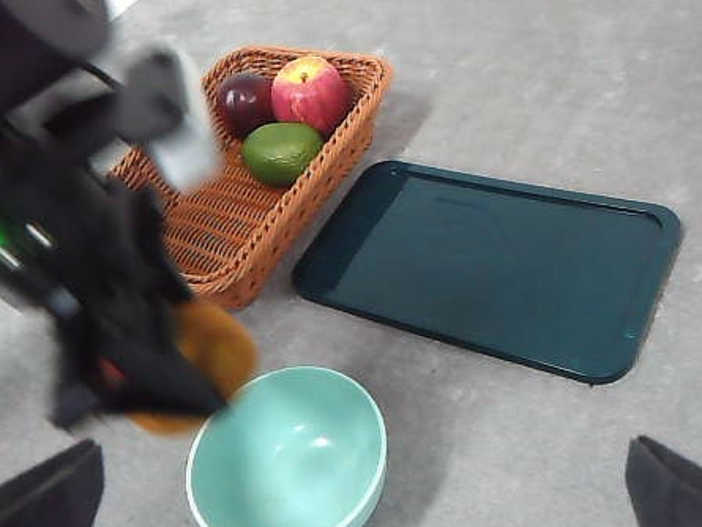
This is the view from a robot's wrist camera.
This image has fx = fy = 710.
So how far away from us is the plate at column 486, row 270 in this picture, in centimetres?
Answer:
about 53.3 cm
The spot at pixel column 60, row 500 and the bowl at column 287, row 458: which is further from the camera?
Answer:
the bowl at column 287, row 458
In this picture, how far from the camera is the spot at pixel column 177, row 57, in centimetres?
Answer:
about 29.2 cm
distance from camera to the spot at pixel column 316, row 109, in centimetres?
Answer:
about 62.5 cm
